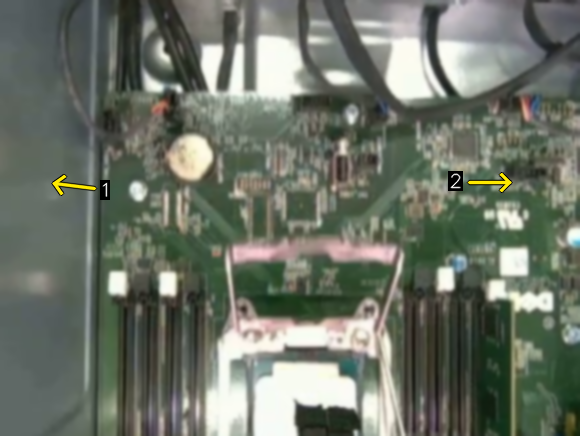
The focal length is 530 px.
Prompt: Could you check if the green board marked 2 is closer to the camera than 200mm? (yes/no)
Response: No.

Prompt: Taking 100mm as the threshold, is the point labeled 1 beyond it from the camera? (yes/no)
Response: Yes.

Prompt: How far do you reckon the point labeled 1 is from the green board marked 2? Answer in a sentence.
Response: The distance separating the point labeled 1 and the green board marked 2 is roughly 192mm.

